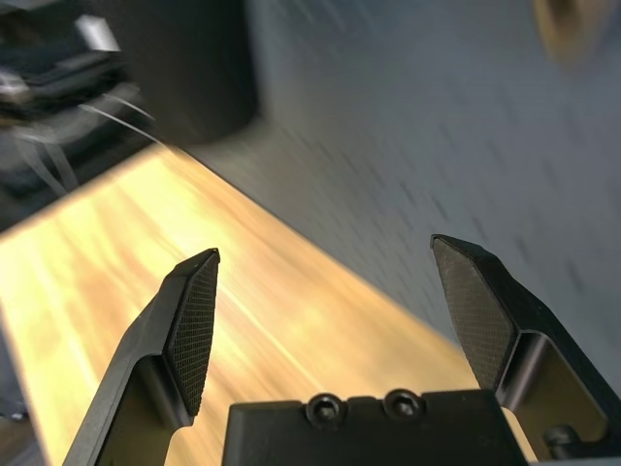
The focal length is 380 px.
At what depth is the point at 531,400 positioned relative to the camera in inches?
3.24

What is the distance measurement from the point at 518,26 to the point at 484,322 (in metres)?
0.113

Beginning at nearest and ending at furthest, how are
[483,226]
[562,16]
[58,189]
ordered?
1. [562,16]
2. [483,226]
3. [58,189]

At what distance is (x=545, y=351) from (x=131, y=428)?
84 millimetres

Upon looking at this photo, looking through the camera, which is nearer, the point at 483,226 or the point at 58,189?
the point at 483,226

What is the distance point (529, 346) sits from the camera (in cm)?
8.0

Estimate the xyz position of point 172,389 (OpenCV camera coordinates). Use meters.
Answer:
(-0.030, 0.036, 0.087)

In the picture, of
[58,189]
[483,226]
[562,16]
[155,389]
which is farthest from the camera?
[58,189]

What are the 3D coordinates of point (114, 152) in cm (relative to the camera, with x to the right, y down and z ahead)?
(-39.0, -16.3, 77.7)

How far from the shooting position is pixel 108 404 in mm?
70

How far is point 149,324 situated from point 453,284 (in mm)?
85

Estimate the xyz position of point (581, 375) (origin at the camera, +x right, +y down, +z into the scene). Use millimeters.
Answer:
(50, 26, 68)

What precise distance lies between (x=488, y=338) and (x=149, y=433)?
0.262ft

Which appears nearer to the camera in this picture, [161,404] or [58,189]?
[161,404]

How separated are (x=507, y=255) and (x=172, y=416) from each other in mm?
195

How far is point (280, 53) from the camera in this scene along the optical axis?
249mm

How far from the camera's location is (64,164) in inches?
29.05

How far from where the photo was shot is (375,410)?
6.2 centimetres

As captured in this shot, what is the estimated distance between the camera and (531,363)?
0.266 feet

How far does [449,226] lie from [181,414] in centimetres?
18.6

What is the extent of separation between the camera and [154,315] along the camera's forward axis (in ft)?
0.296

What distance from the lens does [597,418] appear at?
63 millimetres

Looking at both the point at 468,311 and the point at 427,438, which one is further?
the point at 468,311
